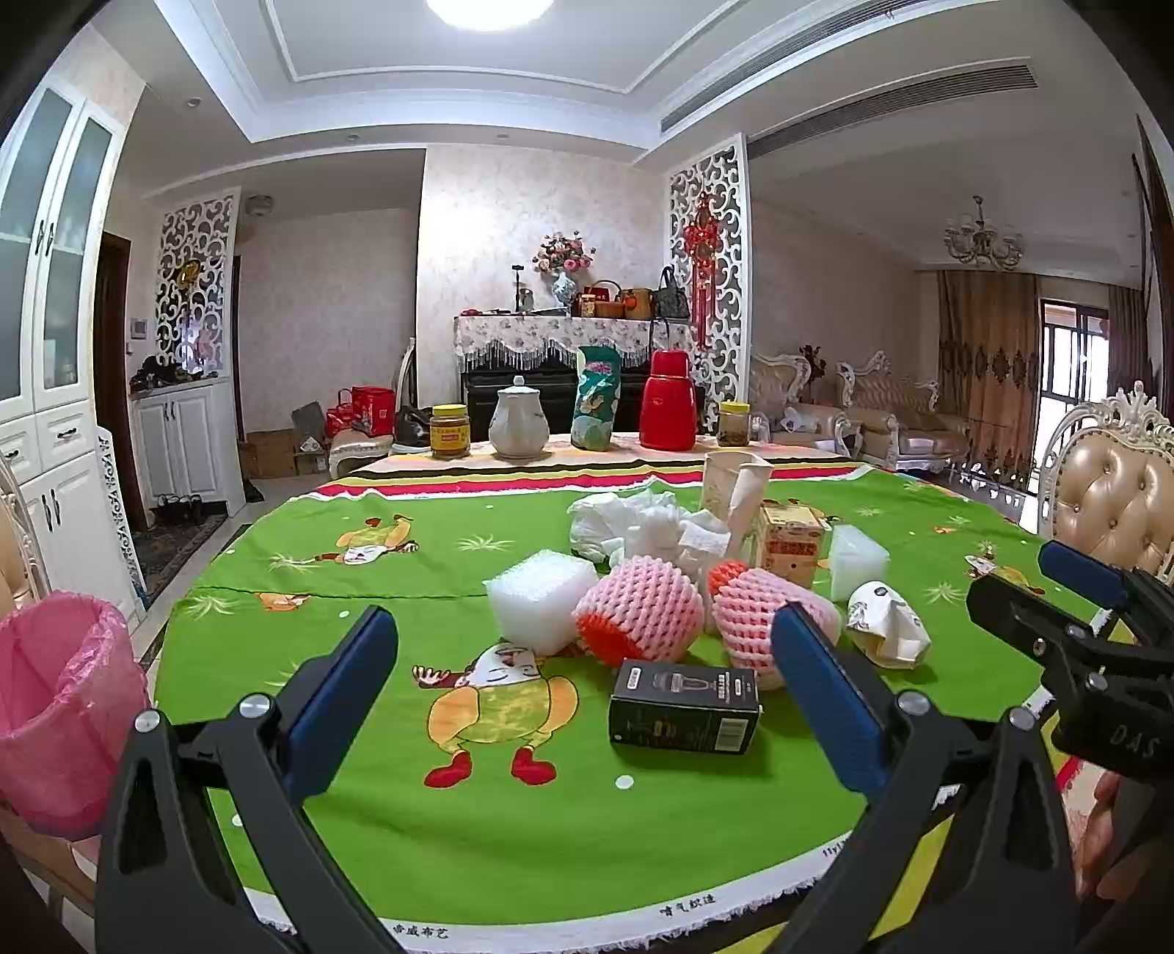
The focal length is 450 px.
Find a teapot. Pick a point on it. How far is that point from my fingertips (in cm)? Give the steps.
Where the fingertips would meet: at (584, 601), depth ≈ 13.1 cm
Teapot: at (519, 432), depth ≈ 91.2 cm
Ahead = object depth − fingertip depth = 91.2 − 13.1 = 78.1 cm
Right of the fingertips ≈ -13.3 cm
Down from the fingertips ≈ -13.7 cm
Distance = √(ahead² + right² + down²) = √(78.1² + (-13.3)² + (-13.7)²) = 80.4 cm
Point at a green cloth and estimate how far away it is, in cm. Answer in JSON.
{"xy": [491, 849], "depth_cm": 16.4}
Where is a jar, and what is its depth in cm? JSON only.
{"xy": [450, 419], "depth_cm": 93.2}
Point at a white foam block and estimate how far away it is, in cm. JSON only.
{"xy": [536, 597], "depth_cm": 31.7}
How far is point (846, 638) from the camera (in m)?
0.33
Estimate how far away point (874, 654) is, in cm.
28.6
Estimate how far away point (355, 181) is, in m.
2.61
